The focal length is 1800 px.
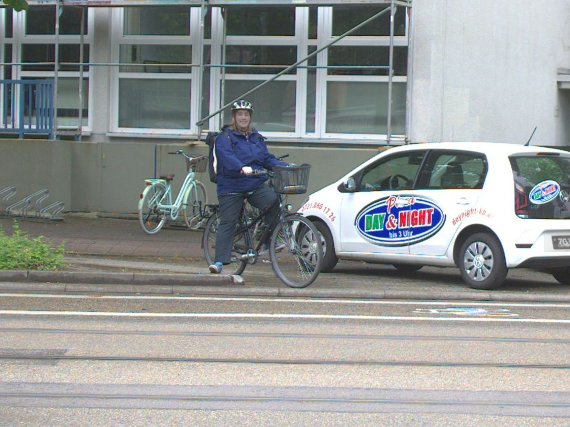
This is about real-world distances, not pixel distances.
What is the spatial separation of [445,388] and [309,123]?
16977mm

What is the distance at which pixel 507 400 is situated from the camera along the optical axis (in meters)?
10.4

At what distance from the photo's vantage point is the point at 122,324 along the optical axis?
13891 millimetres

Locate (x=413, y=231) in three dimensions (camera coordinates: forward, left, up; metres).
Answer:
(18.71, -1.34, -0.19)

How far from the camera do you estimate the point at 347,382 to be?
1090 cm

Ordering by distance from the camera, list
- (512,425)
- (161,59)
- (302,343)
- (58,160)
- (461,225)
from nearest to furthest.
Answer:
(512,425) → (302,343) → (461,225) → (58,160) → (161,59)

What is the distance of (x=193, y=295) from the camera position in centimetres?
1696

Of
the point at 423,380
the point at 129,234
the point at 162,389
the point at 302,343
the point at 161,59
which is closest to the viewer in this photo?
the point at 162,389

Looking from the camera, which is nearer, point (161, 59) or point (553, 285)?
point (553, 285)

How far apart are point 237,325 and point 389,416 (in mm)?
4299

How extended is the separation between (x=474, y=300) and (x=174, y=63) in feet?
45.8

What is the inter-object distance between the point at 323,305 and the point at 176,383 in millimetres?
5324

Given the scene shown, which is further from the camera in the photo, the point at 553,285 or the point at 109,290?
the point at 553,285

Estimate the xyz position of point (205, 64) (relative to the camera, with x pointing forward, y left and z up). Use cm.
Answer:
(2747, 122, 226)

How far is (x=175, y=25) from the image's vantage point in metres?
30.4

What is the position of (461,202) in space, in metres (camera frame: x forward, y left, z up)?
(18.21, -1.79, 0.12)

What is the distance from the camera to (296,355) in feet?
40.0

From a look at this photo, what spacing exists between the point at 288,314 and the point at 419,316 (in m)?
1.11

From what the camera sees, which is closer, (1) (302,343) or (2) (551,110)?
(1) (302,343)

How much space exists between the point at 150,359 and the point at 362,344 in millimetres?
1748

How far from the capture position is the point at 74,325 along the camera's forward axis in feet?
45.1

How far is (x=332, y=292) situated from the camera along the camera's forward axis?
17056 mm

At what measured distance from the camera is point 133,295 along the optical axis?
54.6ft
